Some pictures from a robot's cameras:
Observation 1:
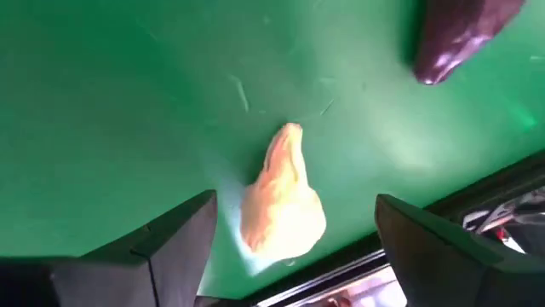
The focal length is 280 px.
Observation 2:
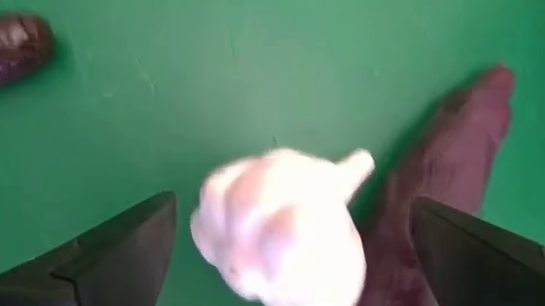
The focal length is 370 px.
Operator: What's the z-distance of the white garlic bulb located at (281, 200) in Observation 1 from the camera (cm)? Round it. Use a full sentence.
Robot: The white garlic bulb located at (281, 200) in Observation 1 appears at a camera distance of 12 cm.
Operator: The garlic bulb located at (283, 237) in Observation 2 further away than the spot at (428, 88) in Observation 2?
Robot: no
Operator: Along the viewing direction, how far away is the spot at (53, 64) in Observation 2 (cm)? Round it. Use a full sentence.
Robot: The camera sees the spot at (53, 64) in Observation 2 at a depth of 14 cm.
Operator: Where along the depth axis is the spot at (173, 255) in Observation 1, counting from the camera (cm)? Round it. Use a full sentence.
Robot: The depth of the spot at (173, 255) in Observation 1 is 7 cm.
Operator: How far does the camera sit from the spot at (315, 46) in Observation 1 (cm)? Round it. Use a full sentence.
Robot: In camera coordinates, the spot at (315, 46) in Observation 1 has a depth of 10 cm.
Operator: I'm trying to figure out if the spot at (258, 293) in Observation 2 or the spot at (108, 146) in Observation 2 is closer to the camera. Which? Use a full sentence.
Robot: Looking at the spot at (258, 293) in Observation 2 and the spot at (108, 146) in Observation 2, what sits nearer the lens is the spot at (258, 293) in Observation 2.
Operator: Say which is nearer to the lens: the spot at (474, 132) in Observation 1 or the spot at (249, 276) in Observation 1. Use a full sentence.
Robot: Of the spot at (474, 132) in Observation 1 and the spot at (249, 276) in Observation 1, the shallower in depth is the spot at (474, 132) in Observation 1.
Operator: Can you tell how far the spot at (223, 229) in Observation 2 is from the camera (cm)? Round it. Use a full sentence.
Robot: The camera is separated from the spot at (223, 229) in Observation 2 by 10 cm.
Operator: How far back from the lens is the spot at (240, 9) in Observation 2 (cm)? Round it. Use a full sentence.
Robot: The distance between the lens and the spot at (240, 9) in Observation 2 is 16 cm.
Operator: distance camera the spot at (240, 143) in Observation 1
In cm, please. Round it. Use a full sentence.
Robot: The distance from the camera to the spot at (240, 143) in Observation 1 is 12 cm.
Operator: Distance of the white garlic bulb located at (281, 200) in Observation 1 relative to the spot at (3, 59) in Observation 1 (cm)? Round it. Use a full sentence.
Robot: The actual distance between the spot at (3, 59) in Observation 1 and the white garlic bulb located at (281, 200) in Observation 1 is close to 10 cm.
